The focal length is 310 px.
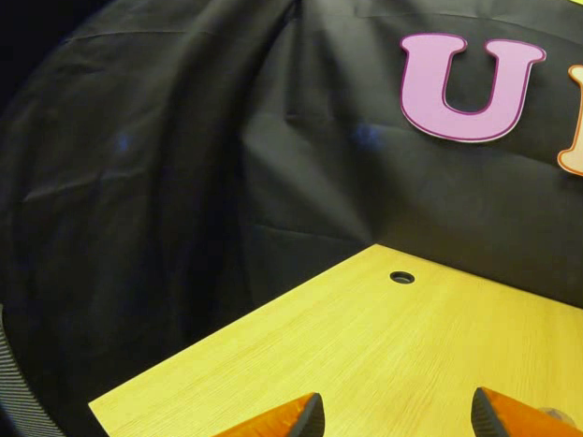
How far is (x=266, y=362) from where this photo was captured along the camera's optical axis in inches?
13.49

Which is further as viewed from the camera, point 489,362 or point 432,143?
point 432,143

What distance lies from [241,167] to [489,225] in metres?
0.644

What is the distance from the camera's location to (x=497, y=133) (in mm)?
475

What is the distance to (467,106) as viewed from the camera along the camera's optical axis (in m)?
0.505

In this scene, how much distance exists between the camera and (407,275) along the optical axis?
584mm

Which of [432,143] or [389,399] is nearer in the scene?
[389,399]

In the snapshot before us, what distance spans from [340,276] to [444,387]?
0.334 metres

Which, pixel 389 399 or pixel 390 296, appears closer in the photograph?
pixel 389 399

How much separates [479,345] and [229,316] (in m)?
0.719

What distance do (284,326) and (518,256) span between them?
50.8 cm

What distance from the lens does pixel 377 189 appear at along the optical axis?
665 mm

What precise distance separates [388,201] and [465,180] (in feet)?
0.600

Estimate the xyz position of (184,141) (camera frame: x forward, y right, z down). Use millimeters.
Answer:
(671, -268, -210)

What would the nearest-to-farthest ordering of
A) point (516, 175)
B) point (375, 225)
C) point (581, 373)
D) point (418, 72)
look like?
point (581, 373), point (516, 175), point (418, 72), point (375, 225)

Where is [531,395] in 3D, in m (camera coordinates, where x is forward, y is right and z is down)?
(0.225, 0.293, 0.258)

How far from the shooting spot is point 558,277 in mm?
442

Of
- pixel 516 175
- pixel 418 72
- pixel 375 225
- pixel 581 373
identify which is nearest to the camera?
pixel 581 373

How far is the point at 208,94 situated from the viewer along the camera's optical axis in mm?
675

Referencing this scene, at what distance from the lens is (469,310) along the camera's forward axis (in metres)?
0.448

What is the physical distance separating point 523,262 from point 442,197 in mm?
247

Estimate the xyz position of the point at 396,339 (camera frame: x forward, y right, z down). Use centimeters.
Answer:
(38.0, 14.5, 19.9)

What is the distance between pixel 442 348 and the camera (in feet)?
1.151
